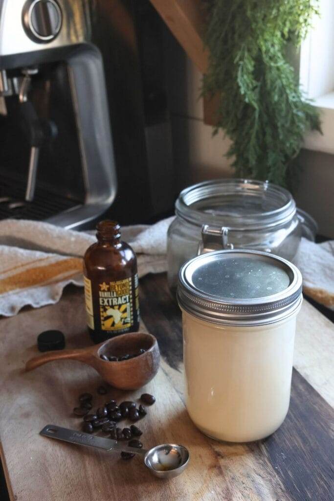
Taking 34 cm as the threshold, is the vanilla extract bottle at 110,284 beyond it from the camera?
yes
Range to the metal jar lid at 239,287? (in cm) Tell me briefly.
Depth: 63.9 cm.
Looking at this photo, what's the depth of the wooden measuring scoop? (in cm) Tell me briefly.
Close to 71.7 cm.
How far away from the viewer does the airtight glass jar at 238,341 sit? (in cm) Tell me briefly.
About 62.2 cm from the camera.
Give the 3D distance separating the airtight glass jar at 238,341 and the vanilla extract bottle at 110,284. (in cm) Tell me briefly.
Looks like 18.0 cm.
